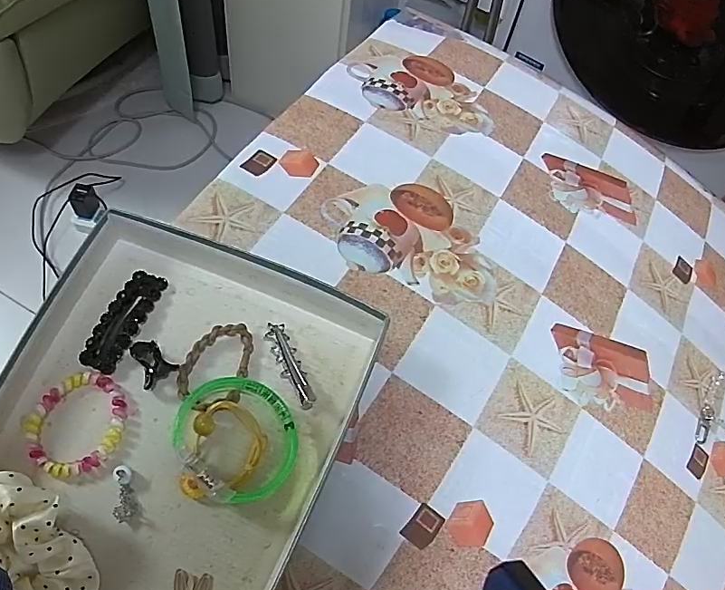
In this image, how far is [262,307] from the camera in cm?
38.1

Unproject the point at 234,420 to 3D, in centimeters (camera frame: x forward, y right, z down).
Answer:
(33.8, -8.0, 7.8)

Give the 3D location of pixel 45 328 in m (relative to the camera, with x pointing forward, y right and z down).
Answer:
(0.327, -0.208, 0.016)

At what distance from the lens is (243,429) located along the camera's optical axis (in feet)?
1.10

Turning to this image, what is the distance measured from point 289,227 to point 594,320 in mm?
251

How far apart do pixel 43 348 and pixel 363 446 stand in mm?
226

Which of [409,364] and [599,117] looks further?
[599,117]

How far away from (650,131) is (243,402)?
1.06 metres

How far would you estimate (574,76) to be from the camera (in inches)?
42.82

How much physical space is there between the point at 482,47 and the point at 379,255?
1.036ft

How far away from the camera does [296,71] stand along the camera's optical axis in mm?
1111

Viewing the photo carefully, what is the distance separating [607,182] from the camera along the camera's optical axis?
501 mm

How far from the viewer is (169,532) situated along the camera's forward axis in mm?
297

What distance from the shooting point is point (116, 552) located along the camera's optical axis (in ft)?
0.93

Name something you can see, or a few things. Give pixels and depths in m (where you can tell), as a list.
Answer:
- braided band (216,355)
- small charm (128,498): 0.300 m
- bead bracelet (78,437)
- dotted scrunchie (40,557): 0.249 m
- black clip (123,322): 0.350 m
- silver clip (290,364): 0.359 m

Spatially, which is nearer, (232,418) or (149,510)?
(149,510)

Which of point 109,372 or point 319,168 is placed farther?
point 319,168

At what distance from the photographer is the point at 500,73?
1.802 ft
